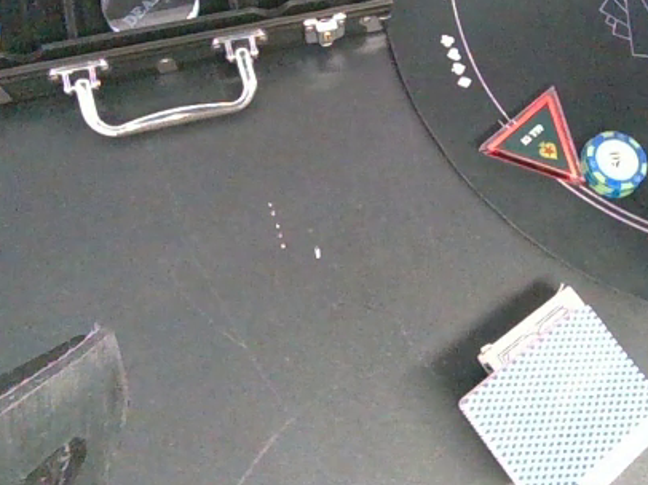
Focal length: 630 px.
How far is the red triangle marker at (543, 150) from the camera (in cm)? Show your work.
Actual size ≈ 5.4 cm
Opposite edges: (516, 117), (569, 181)
Apparent size = √((569 − 516)² + (181 − 117)²) = 83 px
Depth = focal length × actual size ÷ apparent size = 630 × 5.4 ÷ 83 = 41.0 cm
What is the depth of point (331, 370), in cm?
34.4
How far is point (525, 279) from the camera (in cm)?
37.7
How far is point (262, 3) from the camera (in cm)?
42.0
